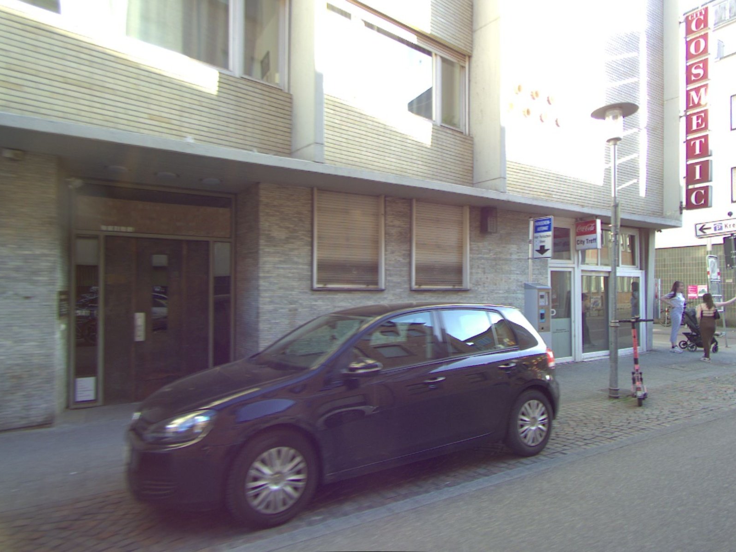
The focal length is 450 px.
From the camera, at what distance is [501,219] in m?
8.87

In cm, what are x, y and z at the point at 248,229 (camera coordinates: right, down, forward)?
(-179, -67, 683)

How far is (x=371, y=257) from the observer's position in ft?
25.0

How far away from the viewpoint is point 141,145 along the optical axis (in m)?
5.22

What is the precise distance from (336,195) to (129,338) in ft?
12.1

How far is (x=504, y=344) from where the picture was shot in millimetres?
4388

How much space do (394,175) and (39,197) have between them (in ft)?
15.0

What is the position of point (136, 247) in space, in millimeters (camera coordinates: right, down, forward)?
(-3346, -393, 6616)

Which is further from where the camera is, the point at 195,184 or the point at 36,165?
the point at 195,184

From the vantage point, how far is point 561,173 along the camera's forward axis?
9527 millimetres

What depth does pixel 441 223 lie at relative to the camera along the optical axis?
835 cm

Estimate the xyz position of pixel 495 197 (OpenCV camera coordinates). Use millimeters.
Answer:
(2316, -1378, 8183)

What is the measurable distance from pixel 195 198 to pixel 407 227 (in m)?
4.60

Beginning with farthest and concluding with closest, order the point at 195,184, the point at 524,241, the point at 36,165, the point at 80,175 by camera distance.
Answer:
the point at 524,241
the point at 195,184
the point at 80,175
the point at 36,165

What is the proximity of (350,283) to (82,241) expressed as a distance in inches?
260

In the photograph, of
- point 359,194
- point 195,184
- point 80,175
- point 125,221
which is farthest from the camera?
point 125,221

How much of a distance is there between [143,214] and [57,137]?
23.2ft

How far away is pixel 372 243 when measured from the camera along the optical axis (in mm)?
7676

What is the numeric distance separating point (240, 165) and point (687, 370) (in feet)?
29.7

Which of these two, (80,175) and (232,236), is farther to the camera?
(232,236)

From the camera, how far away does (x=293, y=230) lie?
6.96m

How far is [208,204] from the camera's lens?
8688mm

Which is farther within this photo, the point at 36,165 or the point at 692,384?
the point at 692,384
